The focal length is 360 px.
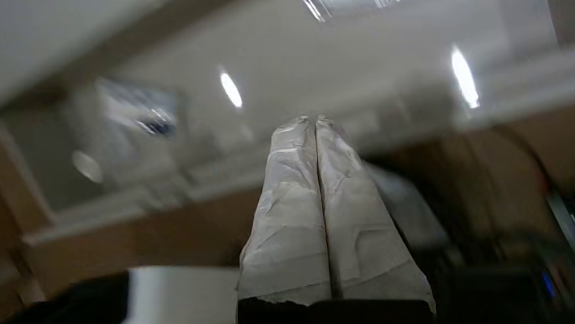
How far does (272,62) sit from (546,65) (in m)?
0.43

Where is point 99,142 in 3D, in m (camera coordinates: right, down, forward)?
(-0.491, -0.051, 0.914)

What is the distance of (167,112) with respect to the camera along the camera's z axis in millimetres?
774

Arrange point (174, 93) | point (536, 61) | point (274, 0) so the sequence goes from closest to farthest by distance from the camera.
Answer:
point (536, 61)
point (274, 0)
point (174, 93)

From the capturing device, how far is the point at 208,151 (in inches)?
31.42

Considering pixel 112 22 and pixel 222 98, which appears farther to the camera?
pixel 222 98

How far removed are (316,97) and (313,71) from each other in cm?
4.8

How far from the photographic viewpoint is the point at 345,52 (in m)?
0.62

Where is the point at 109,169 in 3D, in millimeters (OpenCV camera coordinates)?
(-463, 19, 914)

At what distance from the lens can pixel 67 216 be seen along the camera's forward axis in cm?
85.5

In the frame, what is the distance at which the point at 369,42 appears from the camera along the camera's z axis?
60.5 cm

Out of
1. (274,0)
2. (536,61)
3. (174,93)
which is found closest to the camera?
(536,61)

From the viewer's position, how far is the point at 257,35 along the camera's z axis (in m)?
0.67

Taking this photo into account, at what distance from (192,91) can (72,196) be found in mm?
422

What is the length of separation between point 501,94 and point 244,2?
0.46m

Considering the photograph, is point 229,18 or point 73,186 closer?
point 229,18

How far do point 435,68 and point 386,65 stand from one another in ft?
0.26

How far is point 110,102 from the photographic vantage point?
85.4cm

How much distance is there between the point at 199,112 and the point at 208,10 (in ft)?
0.77

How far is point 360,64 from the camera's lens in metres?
0.62

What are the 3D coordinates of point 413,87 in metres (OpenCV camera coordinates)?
(0.213, -0.127, 0.602)

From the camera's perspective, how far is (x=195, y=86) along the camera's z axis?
2.486ft

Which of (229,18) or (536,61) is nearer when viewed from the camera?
(536,61)
